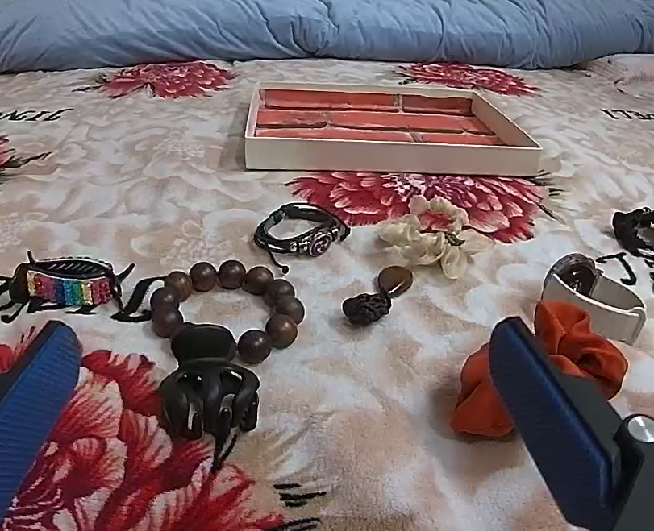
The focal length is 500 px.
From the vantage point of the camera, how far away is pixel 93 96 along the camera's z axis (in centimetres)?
73.0

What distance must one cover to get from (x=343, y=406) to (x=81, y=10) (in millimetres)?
1031

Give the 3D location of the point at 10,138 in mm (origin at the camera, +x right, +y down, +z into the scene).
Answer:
(-416, -154, 545)

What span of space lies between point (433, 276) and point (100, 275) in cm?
23.4

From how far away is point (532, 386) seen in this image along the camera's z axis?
0.10 meters

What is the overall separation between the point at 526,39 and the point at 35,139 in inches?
40.36

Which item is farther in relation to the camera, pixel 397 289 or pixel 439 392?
pixel 397 289

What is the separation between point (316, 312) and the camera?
1.075 feet

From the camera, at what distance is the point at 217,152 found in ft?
1.75

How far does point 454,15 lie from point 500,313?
2.978ft

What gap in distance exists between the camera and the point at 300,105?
68.7 centimetres

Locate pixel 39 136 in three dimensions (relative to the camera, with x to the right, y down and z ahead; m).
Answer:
(-0.378, -0.160, 0.562)

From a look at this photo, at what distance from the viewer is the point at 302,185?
1.555 ft

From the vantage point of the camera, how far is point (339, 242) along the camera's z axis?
15.80 inches

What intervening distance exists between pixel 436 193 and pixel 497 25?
0.75m

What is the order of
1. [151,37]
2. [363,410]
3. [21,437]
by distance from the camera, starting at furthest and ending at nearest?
[151,37], [363,410], [21,437]

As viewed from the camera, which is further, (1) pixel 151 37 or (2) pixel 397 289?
(1) pixel 151 37

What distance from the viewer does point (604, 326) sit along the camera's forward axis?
29.1 centimetres

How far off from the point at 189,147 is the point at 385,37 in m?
0.63

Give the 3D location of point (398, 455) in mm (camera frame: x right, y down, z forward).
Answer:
(35, 92, 227)

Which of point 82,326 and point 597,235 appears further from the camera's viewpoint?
point 597,235

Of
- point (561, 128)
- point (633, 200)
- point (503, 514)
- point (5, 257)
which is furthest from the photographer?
point (561, 128)

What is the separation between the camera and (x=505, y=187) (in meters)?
0.51
